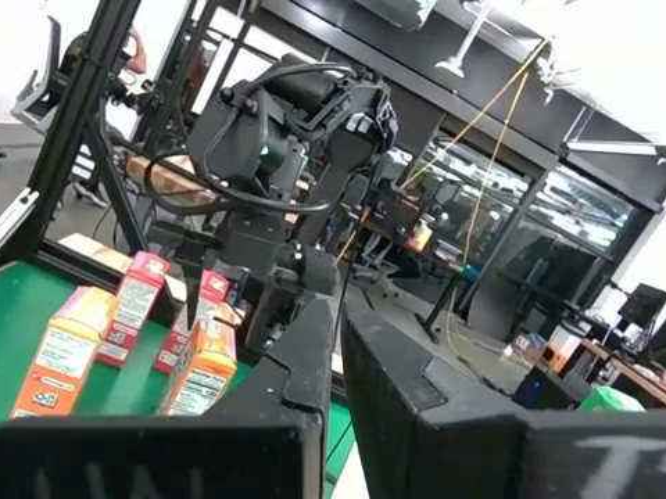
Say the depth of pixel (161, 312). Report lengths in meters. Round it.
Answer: It's 0.66 m away.
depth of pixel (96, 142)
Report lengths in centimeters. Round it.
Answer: It's about 60 cm away.
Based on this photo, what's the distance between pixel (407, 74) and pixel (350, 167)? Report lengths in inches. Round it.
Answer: Just about 155 in.
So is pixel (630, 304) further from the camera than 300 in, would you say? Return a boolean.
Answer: False
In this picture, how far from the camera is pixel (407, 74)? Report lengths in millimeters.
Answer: Looks like 4192 mm.
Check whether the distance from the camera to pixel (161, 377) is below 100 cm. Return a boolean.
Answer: True
